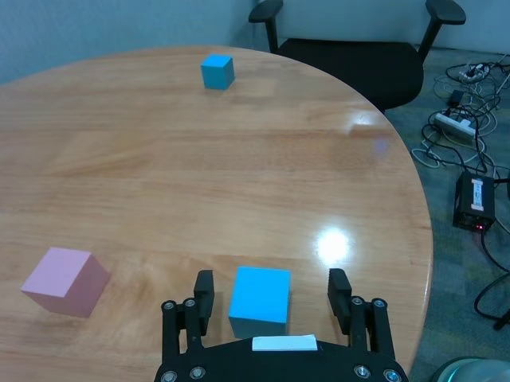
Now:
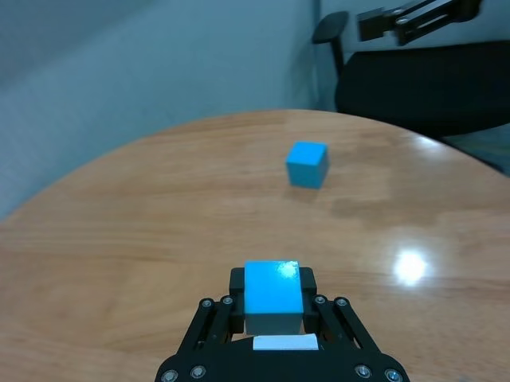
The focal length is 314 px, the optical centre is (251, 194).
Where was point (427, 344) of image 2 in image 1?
[276, 158]
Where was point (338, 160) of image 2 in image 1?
[242, 74]
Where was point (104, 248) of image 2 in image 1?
[48, 126]
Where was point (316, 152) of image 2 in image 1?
[224, 59]
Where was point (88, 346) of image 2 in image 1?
[34, 177]
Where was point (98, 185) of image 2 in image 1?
[40, 89]
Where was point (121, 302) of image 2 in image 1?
[63, 153]
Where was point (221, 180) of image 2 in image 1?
[152, 85]
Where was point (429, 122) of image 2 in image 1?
hidden
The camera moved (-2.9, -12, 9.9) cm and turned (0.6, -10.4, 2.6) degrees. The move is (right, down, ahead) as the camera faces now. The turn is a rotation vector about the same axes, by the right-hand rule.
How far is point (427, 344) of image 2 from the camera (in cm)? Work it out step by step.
Same point in image 1: (276, 158)
Lens distortion: small
Corrected for the turn = (276, 158) rotated by (-0.6, 10.4, -2.6) degrees = (333, 158)
Shift in y = 158 − 344 = -186 px
Pixels from centre = 158 − 194 = -36 px
Depth = (focal length × move down − pixels from centre × move ahead) / shift = (314 × (-12) − (-36) × 9.9) / (-186) = (-3768 − (-356.4)) / (-186) = -3411.6 / (-186) = 18.3 cm
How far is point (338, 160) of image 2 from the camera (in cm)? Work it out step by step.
Same point in image 1: (242, 74)
Lens distortion: small
Corrected for the turn = (242, 74) rotated by (-0.6, 10.4, -2.6) degrees = (294, 76)
Shift in y = 76 − 160 = -84 px
Pixels from centre = 76 − 194 = -118 px
Depth = (focal length × move down − pixels from centre × move ahead) / shift = (314 × (-12) − (-118) × 9.9) / (-84) = (-3768 − (-1168.2)) / (-84) = -2599.8 / (-84) = 31.0 cm
